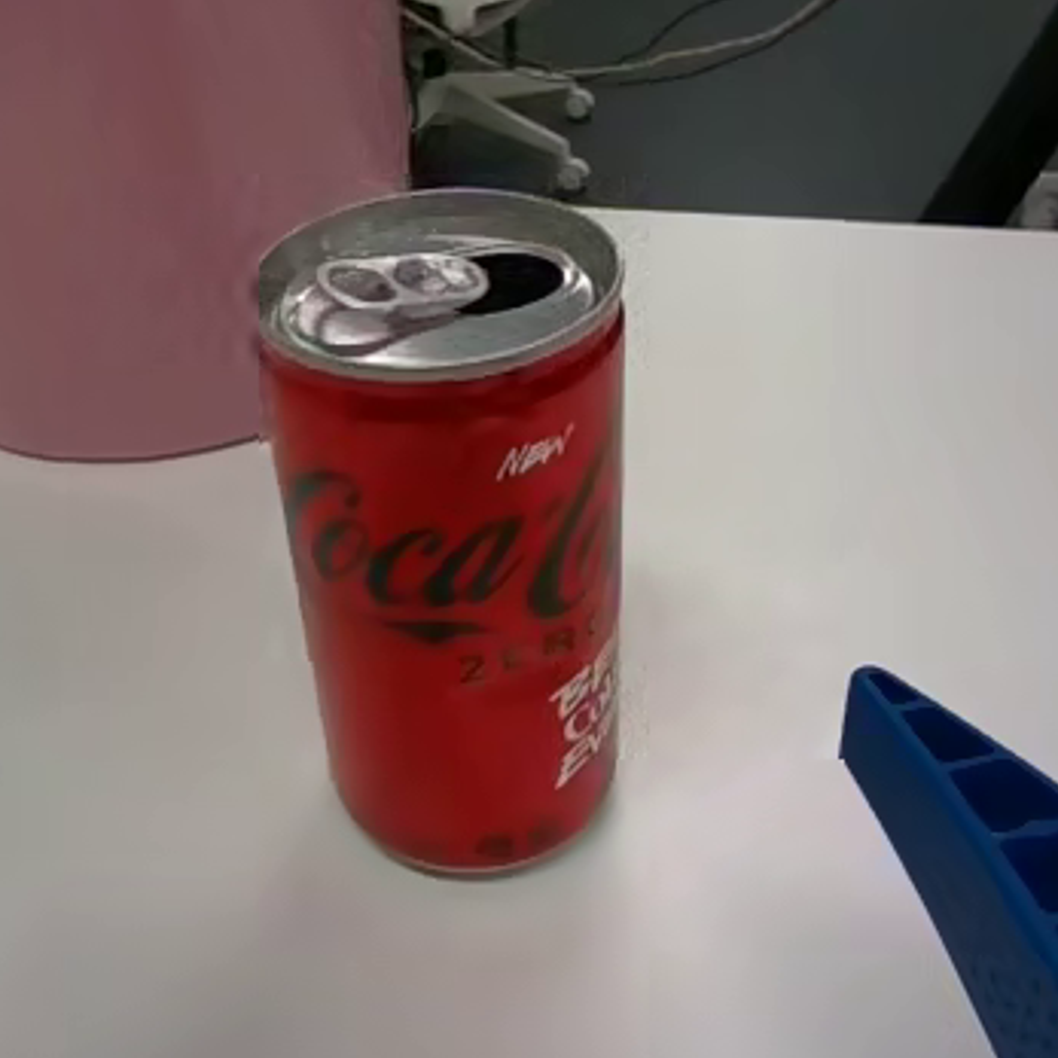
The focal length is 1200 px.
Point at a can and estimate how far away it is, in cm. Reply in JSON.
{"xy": [443, 425], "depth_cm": 15.0}
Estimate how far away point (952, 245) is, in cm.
37.0
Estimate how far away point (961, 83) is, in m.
2.798
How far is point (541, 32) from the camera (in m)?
3.334
